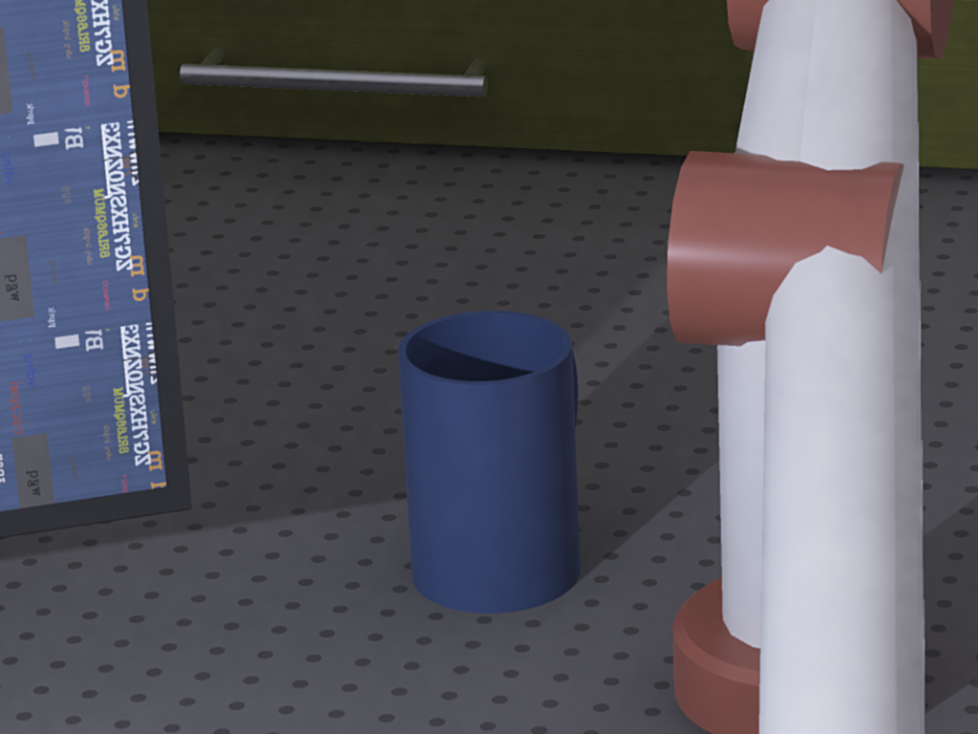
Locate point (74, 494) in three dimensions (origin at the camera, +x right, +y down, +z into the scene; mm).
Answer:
(-156, 48, 1390)

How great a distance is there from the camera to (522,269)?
1.818 m

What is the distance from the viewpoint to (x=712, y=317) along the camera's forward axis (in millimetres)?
1340

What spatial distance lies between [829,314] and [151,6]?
0.736m

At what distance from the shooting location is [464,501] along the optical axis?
1.487 meters

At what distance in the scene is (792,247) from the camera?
1321 millimetres

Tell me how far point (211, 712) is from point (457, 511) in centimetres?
13.1

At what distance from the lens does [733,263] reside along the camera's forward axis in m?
1.328

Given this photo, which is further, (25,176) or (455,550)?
(455,550)

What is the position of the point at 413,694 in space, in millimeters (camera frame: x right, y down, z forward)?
(-30, 128, 1452)

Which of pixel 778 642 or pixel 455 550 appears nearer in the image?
pixel 778 642

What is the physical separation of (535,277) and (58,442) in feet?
1.546

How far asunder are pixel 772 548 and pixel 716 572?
0.866 feet

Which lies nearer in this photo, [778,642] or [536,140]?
[778,642]

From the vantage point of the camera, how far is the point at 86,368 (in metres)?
1.370

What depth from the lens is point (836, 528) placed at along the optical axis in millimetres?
1254

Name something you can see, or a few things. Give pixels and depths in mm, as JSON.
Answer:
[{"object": "mug", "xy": [491, 460], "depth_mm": 1478}]

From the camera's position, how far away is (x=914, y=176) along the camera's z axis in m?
1.356
